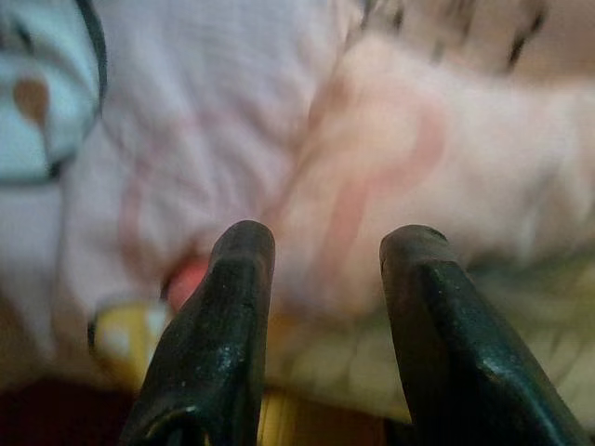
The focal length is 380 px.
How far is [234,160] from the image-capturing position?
20.0 centimetres

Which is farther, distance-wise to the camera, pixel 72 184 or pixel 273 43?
pixel 273 43

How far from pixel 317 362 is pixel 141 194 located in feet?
0.438

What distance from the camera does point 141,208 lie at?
185 millimetres

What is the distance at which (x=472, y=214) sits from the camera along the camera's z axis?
0.196 m

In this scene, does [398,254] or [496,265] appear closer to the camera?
[398,254]

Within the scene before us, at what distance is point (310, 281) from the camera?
0.202 metres

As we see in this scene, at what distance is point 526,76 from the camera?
0.215 metres

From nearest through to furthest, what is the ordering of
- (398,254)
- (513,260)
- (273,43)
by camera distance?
1. (398,254)
2. (513,260)
3. (273,43)

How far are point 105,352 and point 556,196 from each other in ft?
0.775

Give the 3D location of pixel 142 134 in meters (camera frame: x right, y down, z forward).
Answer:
(-0.083, -0.047, 0.204)

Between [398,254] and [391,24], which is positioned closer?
[398,254]

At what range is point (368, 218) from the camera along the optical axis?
0.197 metres

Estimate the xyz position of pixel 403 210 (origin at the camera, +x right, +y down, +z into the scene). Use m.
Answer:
(0.056, -0.005, 0.195)

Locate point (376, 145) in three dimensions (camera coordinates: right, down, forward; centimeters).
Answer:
(4.2, -4.0, 19.9)

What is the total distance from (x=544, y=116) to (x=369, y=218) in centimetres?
11.2

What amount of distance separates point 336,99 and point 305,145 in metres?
0.031

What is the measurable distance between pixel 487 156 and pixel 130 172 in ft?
0.617

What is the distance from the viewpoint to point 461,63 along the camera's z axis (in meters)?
0.211

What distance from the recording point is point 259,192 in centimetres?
19.5

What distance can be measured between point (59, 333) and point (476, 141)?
9.05 inches

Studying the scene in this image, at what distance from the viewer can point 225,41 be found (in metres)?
0.223

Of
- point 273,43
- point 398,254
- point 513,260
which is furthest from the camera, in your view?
point 273,43
